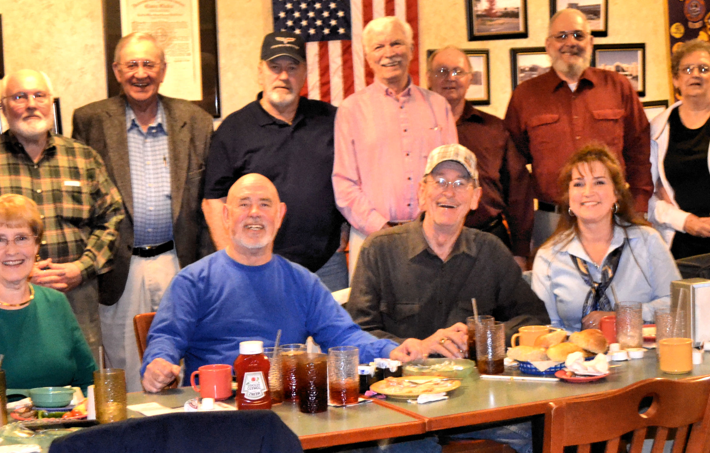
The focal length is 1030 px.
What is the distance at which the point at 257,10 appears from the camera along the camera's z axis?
5.74 m

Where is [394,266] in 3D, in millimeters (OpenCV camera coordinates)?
(134, 138, 3547)

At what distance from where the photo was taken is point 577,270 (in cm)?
361

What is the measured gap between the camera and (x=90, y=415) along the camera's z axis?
2513 mm

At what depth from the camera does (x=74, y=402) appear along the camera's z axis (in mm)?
2628

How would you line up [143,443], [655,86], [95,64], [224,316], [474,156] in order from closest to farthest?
[143,443] < [224,316] < [474,156] < [95,64] < [655,86]

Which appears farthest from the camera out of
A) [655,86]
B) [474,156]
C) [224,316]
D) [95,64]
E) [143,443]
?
[655,86]

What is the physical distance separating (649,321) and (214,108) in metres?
2.93

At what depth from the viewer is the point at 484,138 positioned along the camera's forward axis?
487 centimetres

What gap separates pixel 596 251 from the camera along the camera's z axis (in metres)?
3.64

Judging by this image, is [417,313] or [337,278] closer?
[417,313]

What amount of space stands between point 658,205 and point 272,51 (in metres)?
1.93

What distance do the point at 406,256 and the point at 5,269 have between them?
1.35 meters

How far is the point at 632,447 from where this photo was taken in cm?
220

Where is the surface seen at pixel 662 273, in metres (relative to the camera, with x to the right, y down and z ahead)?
(1.06, 0.16, 3.62)

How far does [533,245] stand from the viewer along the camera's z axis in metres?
5.15

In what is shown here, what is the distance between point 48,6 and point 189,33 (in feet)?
2.49

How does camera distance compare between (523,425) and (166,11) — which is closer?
(523,425)

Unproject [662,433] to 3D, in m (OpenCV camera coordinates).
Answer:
(0.64, 0.43, 2.18)

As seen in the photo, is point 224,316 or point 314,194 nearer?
point 224,316

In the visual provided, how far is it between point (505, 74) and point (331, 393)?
13.1ft

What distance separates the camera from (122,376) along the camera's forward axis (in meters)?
2.43

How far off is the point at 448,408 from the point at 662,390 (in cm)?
59
